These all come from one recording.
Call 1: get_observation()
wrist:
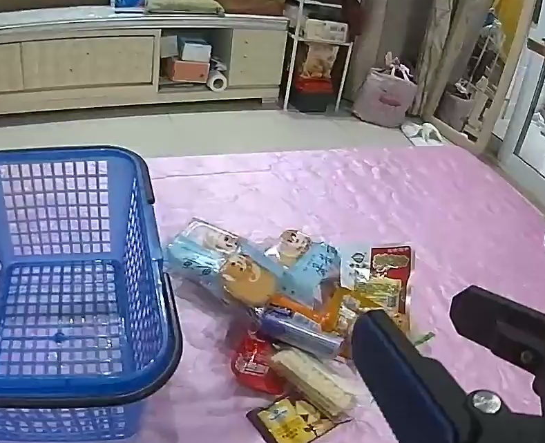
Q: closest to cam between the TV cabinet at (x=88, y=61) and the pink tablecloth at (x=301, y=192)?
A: the pink tablecloth
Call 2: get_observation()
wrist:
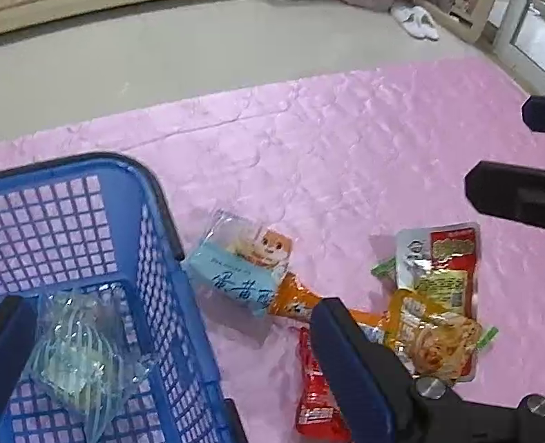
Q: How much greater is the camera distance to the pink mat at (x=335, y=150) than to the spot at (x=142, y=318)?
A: 0.14 meters
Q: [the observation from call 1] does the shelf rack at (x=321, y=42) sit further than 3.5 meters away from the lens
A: nope
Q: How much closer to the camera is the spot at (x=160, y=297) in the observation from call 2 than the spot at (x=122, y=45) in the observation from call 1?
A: 1.14 meters
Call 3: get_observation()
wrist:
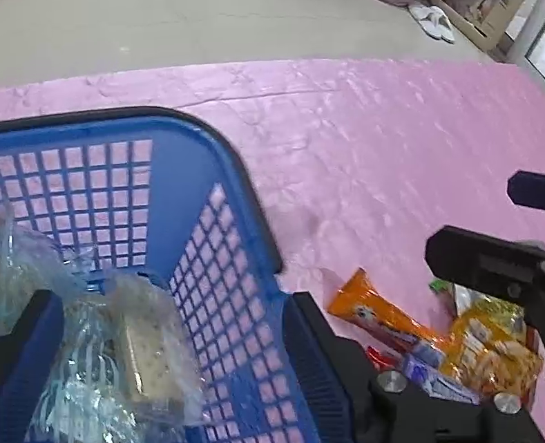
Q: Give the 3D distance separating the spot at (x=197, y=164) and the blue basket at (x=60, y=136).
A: 0.06 meters
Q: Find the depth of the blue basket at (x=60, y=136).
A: 0.16 meters
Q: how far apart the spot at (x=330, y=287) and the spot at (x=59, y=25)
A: 1.09 meters
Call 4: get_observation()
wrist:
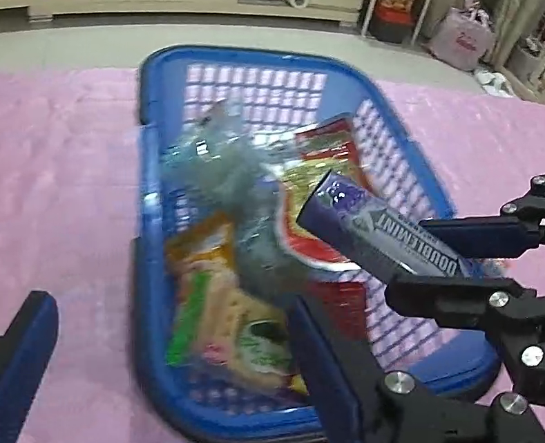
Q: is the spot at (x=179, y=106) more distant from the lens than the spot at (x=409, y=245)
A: yep
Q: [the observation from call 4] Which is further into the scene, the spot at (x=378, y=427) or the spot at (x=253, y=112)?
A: the spot at (x=253, y=112)
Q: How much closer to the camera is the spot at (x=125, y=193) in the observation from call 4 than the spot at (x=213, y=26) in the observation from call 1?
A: 1.18 meters
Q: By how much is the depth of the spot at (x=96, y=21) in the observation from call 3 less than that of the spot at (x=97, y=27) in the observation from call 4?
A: 0.28 meters
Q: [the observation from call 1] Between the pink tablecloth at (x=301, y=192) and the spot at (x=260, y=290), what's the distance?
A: 0.23 meters
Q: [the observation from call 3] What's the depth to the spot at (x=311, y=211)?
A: 0.33 meters
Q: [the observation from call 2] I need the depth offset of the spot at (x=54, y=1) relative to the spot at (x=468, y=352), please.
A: 0.85 meters
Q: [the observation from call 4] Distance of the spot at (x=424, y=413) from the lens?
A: 0.07 meters
